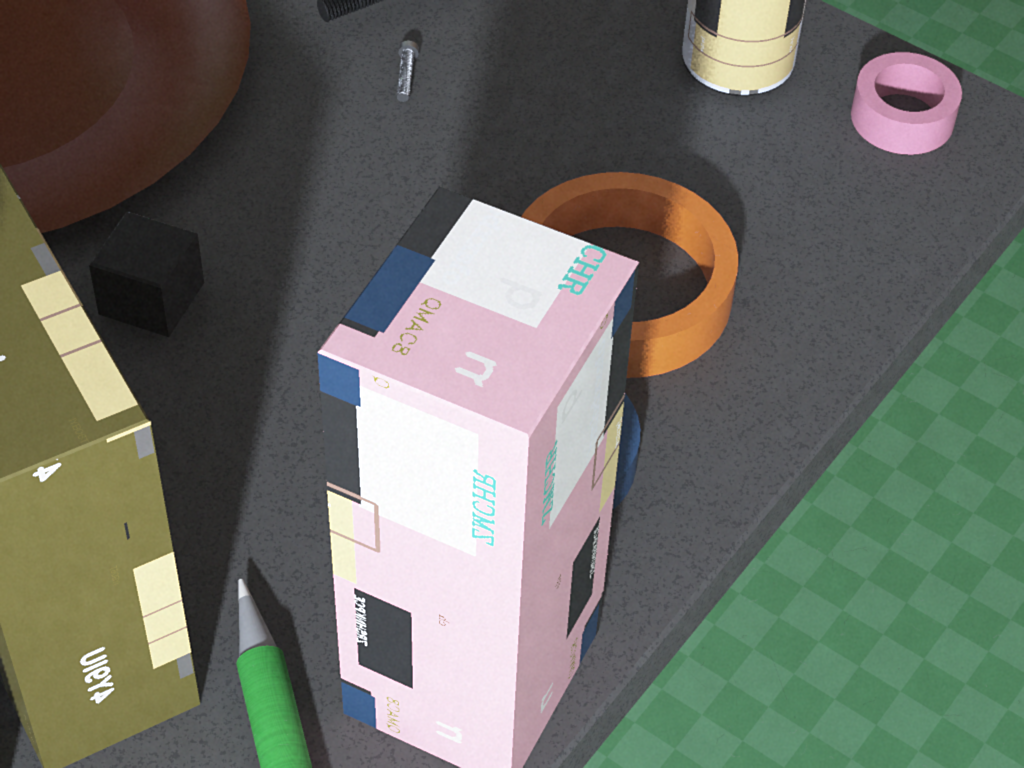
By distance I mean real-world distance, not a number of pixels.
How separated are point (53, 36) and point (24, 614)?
0.396 metres

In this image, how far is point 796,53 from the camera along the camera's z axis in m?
0.970

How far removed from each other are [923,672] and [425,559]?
1.281m

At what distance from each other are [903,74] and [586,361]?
0.412 m

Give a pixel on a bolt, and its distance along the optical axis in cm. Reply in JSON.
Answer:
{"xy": [406, 68], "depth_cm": 96.6}

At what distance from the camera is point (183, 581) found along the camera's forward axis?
794 mm

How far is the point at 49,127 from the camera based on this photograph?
0.940m

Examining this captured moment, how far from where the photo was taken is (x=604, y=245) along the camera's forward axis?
909 mm

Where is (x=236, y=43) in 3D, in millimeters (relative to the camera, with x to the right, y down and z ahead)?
(-127, -157, 963)

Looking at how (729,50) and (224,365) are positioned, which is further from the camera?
(729,50)

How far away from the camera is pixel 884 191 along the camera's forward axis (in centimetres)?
93.4

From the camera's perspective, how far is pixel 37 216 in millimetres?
892

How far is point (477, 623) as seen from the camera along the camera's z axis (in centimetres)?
66.8

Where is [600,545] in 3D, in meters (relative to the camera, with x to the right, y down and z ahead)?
(0.031, 0.056, 0.728)

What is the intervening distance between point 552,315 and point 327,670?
0.720ft

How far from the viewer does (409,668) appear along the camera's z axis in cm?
71.1

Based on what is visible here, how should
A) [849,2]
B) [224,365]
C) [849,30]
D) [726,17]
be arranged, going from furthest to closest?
[849,2]
[849,30]
[726,17]
[224,365]

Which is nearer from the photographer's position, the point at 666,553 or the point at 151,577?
the point at 151,577
